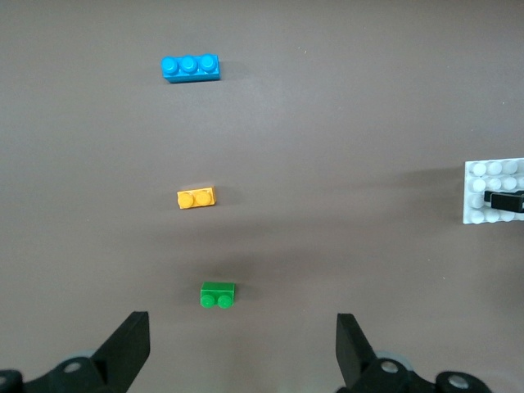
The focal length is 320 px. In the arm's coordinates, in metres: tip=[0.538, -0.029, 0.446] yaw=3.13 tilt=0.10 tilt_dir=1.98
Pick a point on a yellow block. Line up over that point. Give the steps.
Yellow block: pixel (202, 196)
Where the gripper would land: (249, 190)
Error right in the picture ≈ -0.083 m
Error up in the picture ≈ -0.002 m
Picture right, in the arm's axes = (cos(yaw), sin(yaw)) = (cos(3.13), sin(3.13)) = (-1.000, 0.012)
Picture up, in the arm's axes = (-sin(yaw), cos(yaw)) = (-0.012, -1.000)
Move = error right × picture right + error up × picture up = -0.083 × (-1.000, 0.012) + (-0.002) × (-0.012, -1.000) = (0.083, 0.001) m
Goal = tip + move = (0.538, -0.029) + (0.083, 0.001) = (0.621, -0.028) m
Length of the move = √(0.083² + 0.001²) = 0.083 m
Lined up to begin with (within 0.02 m)? 0.083 ≥ 0.02, so no
